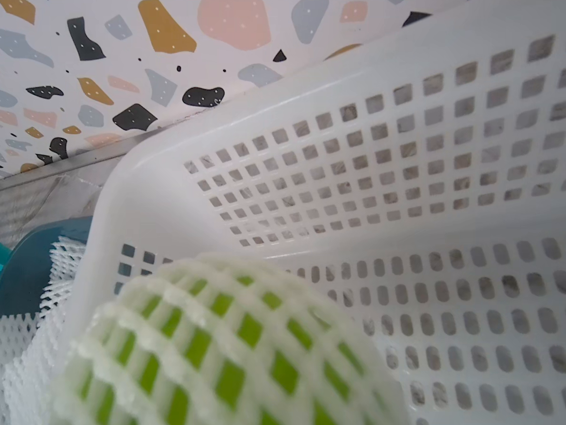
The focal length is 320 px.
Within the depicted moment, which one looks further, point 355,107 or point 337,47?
point 337,47

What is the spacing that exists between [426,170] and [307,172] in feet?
0.181

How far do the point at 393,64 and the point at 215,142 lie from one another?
81mm

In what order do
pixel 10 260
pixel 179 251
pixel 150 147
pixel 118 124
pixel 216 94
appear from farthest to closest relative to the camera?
pixel 118 124
pixel 216 94
pixel 10 260
pixel 179 251
pixel 150 147

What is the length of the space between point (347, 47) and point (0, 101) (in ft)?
1.304

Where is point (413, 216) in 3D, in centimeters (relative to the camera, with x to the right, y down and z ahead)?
(6.9, 0.3, 19.1)

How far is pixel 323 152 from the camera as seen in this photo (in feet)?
0.532

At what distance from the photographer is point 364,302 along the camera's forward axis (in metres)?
0.195

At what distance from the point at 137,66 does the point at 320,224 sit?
24.3 centimetres

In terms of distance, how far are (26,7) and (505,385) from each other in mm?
412

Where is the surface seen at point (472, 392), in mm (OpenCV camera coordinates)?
(87, 80, 162)

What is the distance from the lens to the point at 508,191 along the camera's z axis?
0.176 meters

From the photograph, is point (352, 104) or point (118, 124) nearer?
point (352, 104)

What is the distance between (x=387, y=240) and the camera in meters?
0.201

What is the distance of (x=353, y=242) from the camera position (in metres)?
0.207

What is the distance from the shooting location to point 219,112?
0.513ft

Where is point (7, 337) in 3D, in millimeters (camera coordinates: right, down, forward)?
(-221, 94, 215)

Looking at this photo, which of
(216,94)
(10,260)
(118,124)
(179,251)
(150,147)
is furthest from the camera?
(118,124)

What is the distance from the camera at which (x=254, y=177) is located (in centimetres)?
17.5

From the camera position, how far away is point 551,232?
0.587ft

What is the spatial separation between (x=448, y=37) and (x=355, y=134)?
0.144 feet

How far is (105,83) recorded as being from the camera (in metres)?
0.324

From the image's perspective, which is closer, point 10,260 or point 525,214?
point 525,214
